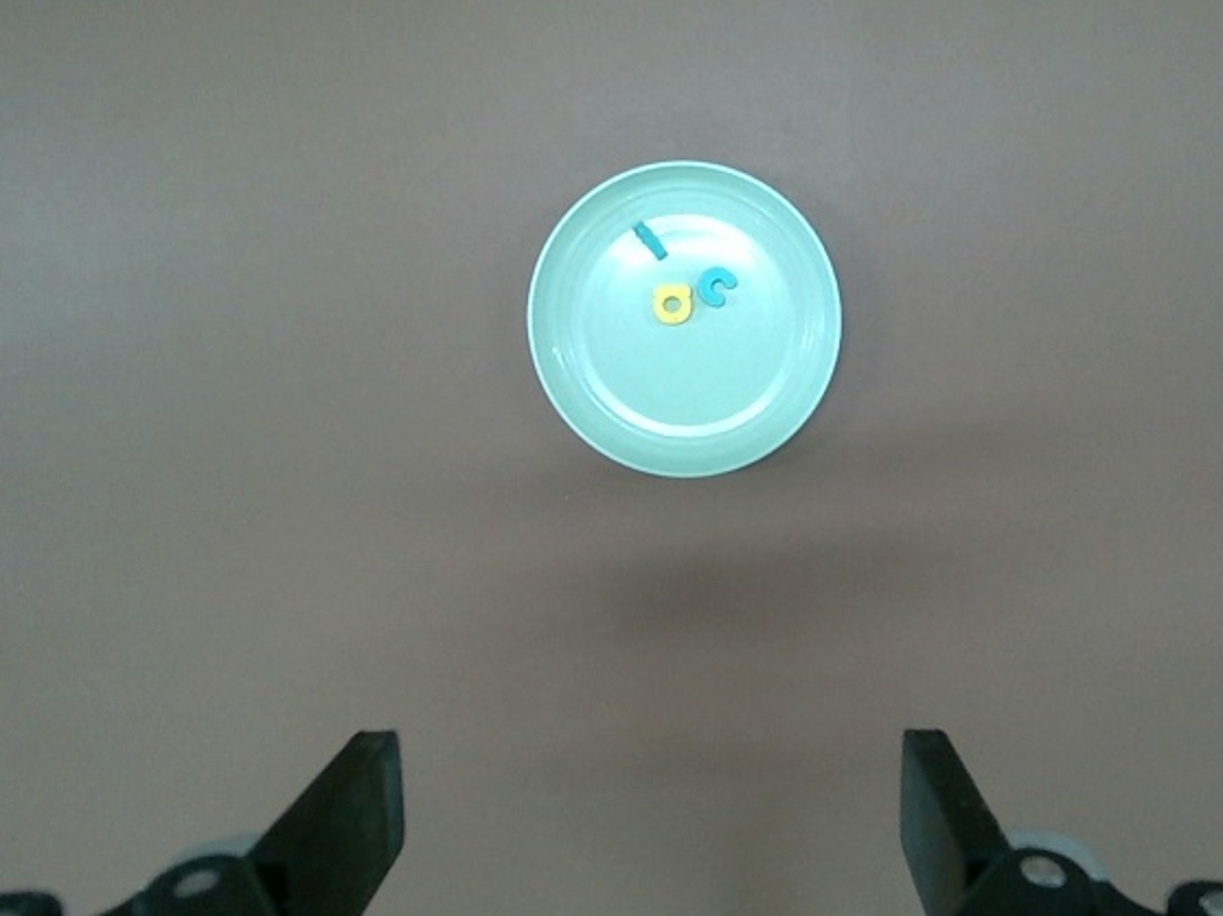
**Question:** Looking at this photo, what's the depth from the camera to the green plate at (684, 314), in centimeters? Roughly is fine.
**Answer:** roughly 55 centimeters

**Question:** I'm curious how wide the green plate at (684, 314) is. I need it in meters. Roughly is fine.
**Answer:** roughly 0.20 meters

